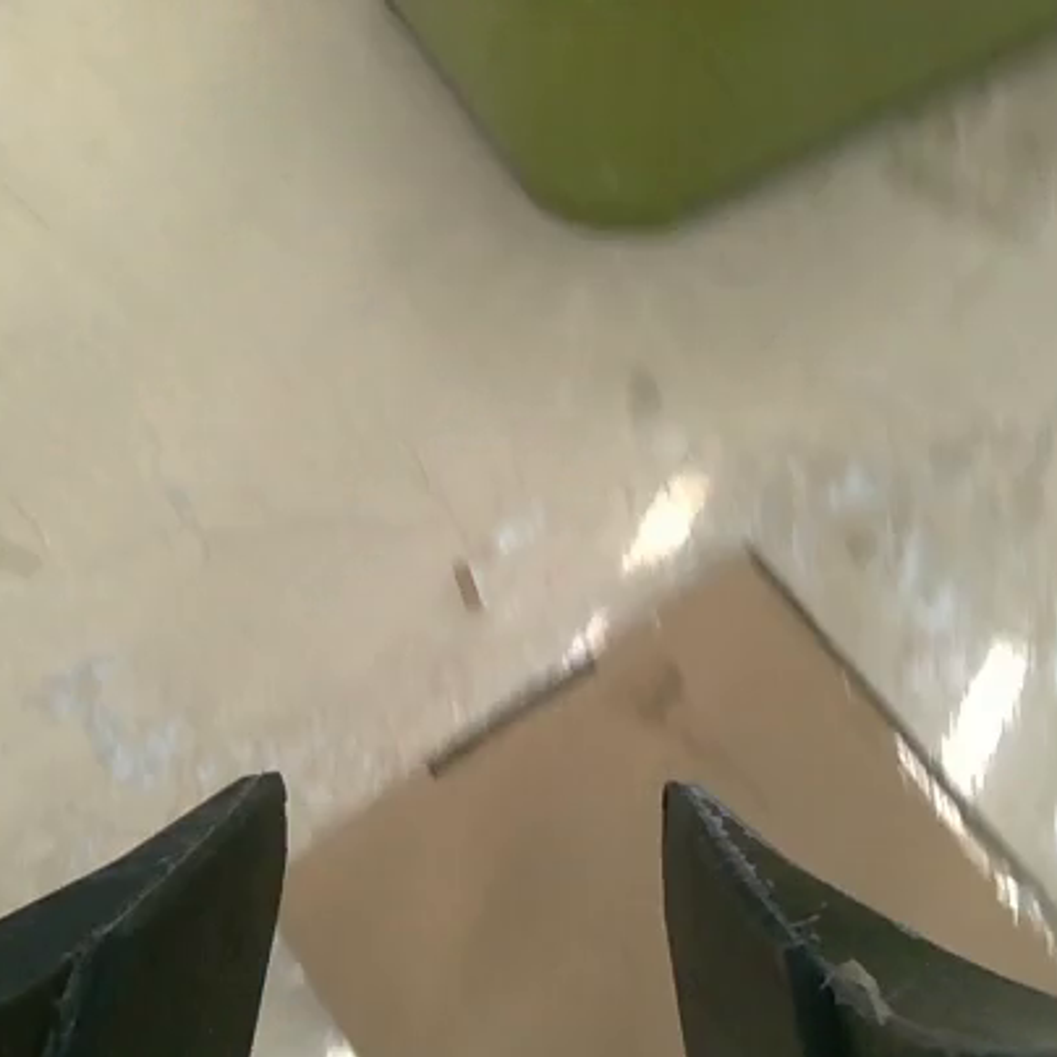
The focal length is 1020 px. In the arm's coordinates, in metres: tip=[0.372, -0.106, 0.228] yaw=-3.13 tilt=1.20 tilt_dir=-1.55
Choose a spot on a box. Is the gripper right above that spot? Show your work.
Box: pixel (472, 927)
Spot straight below the gripper: (507, 905)
Gap right in the picture ~ -0.009 m
Gap up in the picture ~ -0.006 m
Picture right, in the arm's axes = (cos(yaw), sin(yaw)) = (cos(-3.13), sin(-3.13)) = (-1.000, -0.012)
Picture up, in the arm's axes = (-sin(yaw), cos(yaw)) = (0.012, -1.000)
Move = gap right * picture right + gap up * picture up = -0.009 * (-1.000, -0.012) + (-0.006) * (0.012, -1.000) = (0.009, 0.006) m
New position = tip + move = (0.372, -0.106) + (0.009, 0.006) = (0.381, -0.100) m
Distance to move = sqrt(0.009**2 + 0.006**2) = 0.011 m
Lined up (within 0.02 m)? 0.011 < 0.02, so yes
